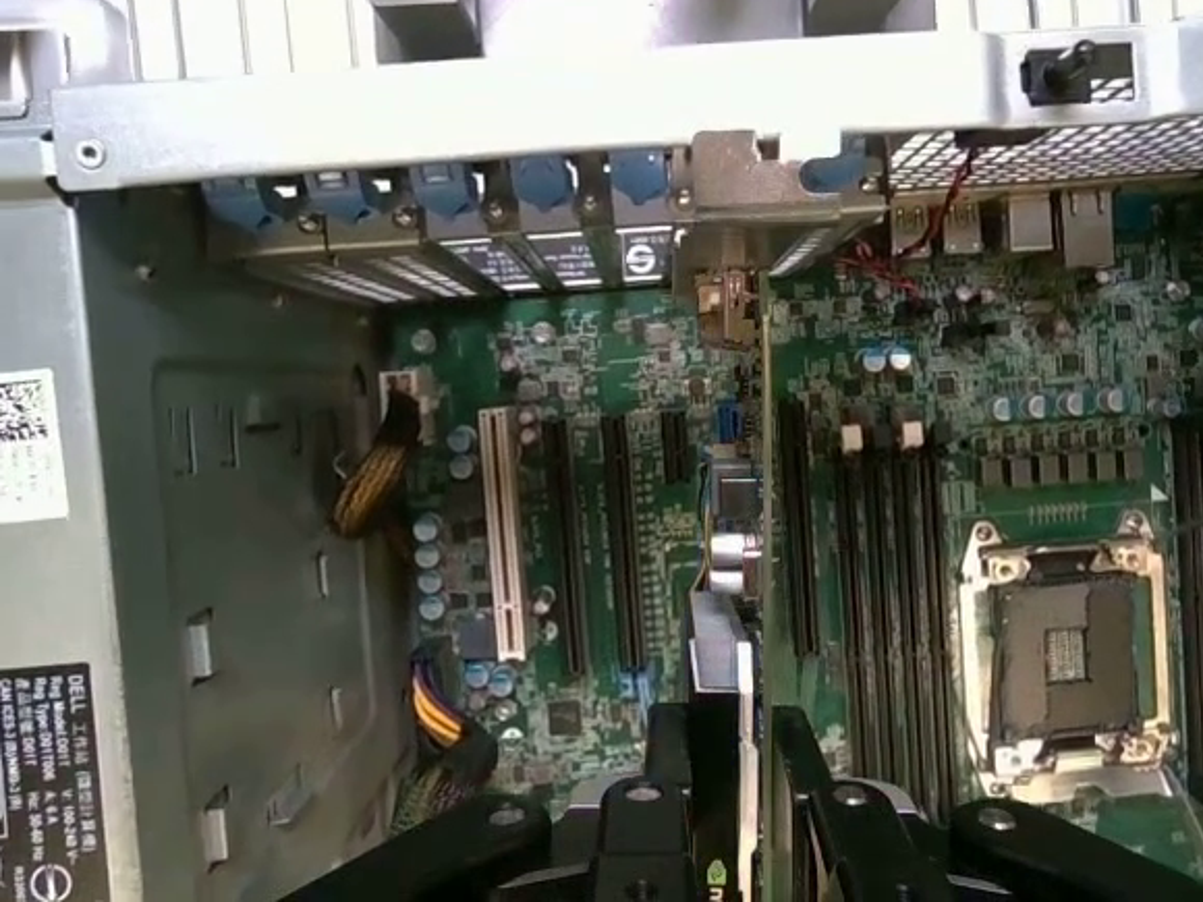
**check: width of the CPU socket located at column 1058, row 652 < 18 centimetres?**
Yep

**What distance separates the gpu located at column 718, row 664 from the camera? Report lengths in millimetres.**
128 millimetres

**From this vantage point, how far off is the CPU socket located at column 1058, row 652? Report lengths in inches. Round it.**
12 inches

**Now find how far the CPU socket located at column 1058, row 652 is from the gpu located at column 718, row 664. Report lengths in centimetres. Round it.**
22 centimetres

